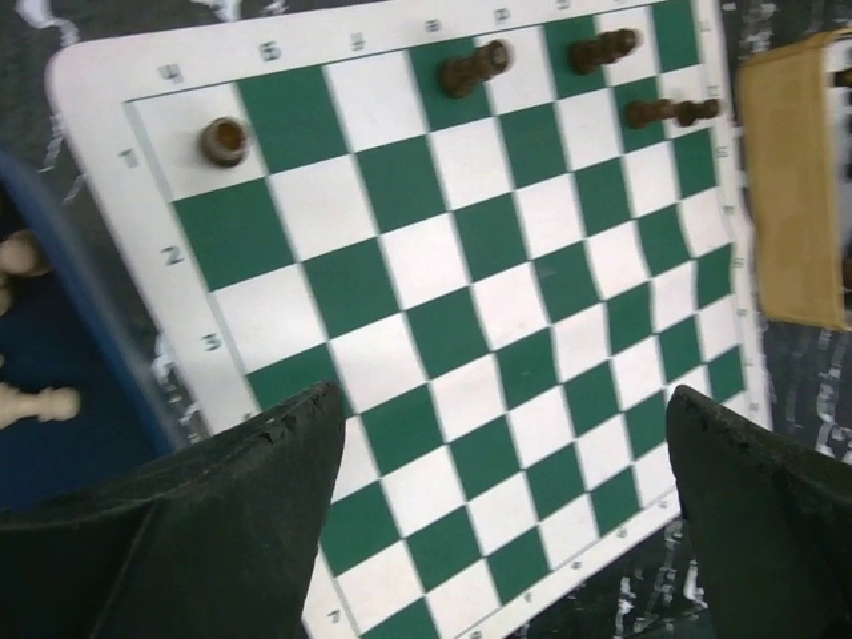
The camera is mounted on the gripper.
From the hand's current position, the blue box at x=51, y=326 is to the left.
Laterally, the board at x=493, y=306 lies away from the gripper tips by 0.8 centimeters to the left.
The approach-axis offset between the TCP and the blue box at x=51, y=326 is 4.8 centimeters.
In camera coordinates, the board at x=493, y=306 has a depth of 29.5 centimeters.
